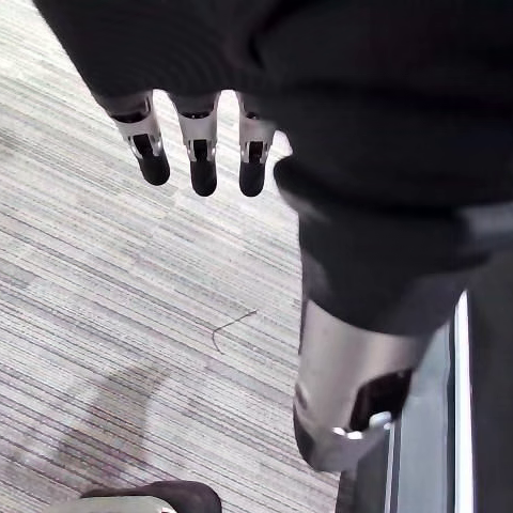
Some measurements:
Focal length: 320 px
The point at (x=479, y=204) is 49.4 cm above the floor.
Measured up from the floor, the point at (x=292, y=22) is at 50.5 cm.
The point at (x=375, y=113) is 50.0 cm above the floor.
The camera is 52.5 cm above the floor.
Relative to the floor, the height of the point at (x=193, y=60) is 48.8 cm.
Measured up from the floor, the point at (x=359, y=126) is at 49.7 cm.
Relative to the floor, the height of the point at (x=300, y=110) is 49.4 cm.
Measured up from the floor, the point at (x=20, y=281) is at 0.0 cm.
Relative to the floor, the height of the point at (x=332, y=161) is 49.0 cm.
